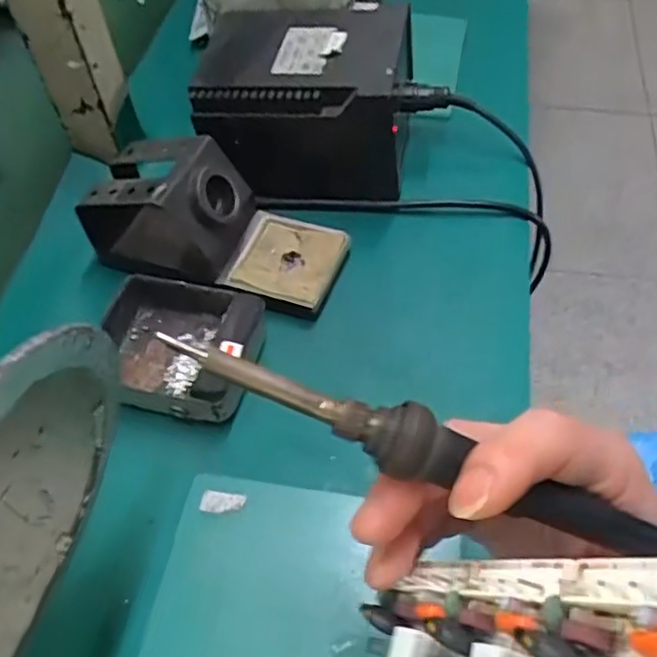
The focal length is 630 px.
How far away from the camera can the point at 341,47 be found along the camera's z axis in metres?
0.434

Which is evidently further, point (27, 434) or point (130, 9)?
point (130, 9)

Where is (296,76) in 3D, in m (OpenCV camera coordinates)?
(-0.020, -0.162, 0.418)

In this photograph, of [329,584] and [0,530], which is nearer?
[0,530]

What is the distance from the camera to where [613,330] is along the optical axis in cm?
129.2

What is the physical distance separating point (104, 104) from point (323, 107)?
0.512 feet

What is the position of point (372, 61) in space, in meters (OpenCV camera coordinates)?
(0.029, -0.171, 0.413)

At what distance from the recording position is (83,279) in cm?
45.2

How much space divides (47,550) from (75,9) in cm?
32.2

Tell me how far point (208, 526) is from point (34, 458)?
0.094 metres

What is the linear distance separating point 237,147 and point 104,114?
9.6 cm

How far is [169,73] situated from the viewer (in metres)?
0.527

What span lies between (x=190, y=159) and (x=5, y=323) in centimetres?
18.4

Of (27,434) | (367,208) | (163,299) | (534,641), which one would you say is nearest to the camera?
(534,641)

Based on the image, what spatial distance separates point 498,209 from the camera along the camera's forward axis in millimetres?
451

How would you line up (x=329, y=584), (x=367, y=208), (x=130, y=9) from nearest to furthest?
1. (x=329, y=584)
2. (x=367, y=208)
3. (x=130, y=9)

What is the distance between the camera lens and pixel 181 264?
1.507ft

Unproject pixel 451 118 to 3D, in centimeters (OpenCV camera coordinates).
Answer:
(10.0, -16.8, 51.2)

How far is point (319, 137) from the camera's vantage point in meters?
0.433

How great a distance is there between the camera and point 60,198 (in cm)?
46.9

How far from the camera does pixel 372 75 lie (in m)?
0.405

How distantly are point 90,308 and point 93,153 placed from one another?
12.2cm
